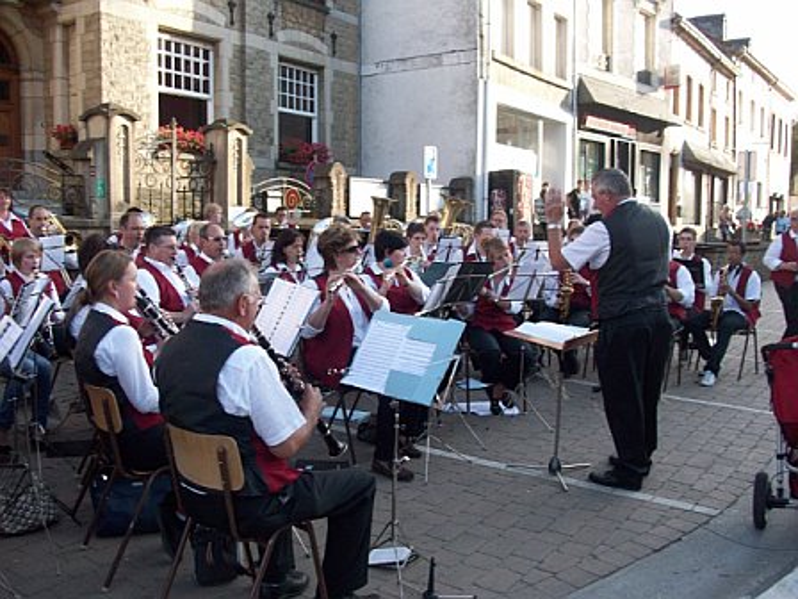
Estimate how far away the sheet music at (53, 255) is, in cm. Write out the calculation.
Opposite edges: (52, 234), (52, 271)
Real span ≈ 35.6 cm
Apparent span = 271 − 234 = 37 px
Focal length ≈ 810 px
Depth = focal length × real span / apparent span = 810 × 35.6 / 37 = 779.4 cm
